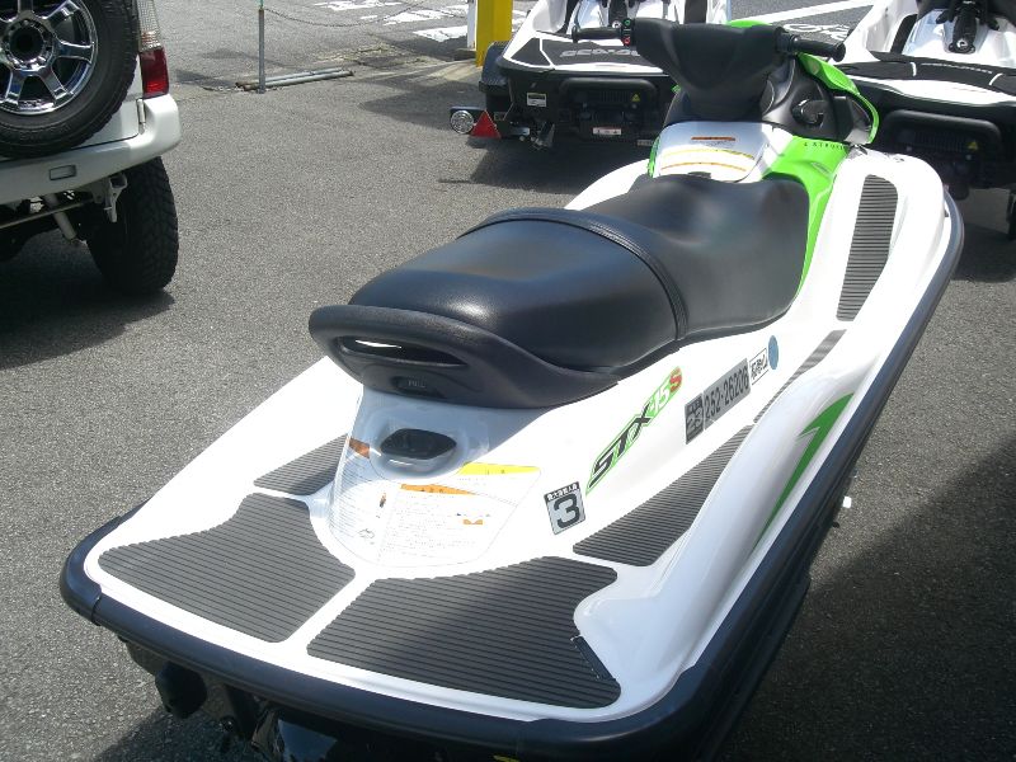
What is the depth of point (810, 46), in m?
2.51
